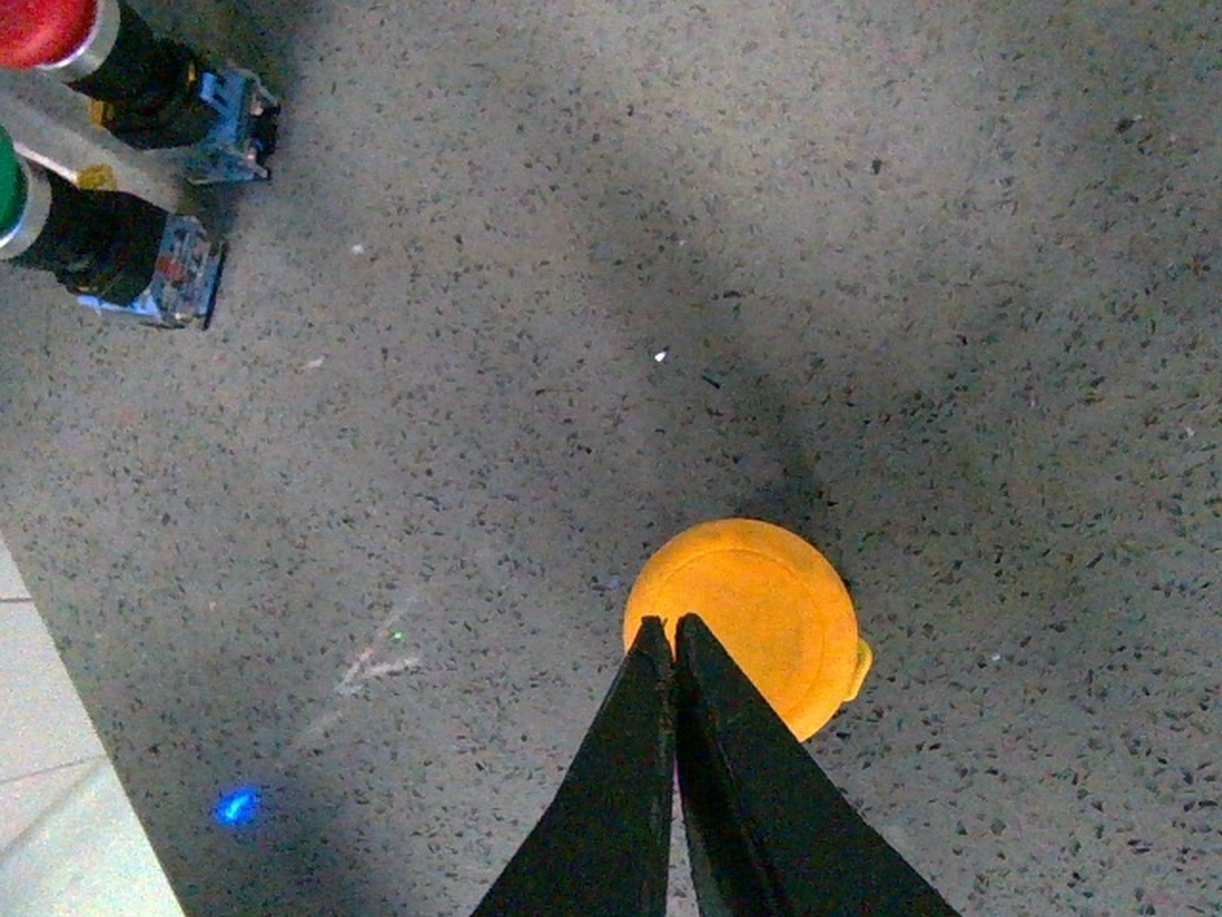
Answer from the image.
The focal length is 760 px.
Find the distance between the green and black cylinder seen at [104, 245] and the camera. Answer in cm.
22.4 centimetres
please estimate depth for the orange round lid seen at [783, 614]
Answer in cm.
12.0 centimetres
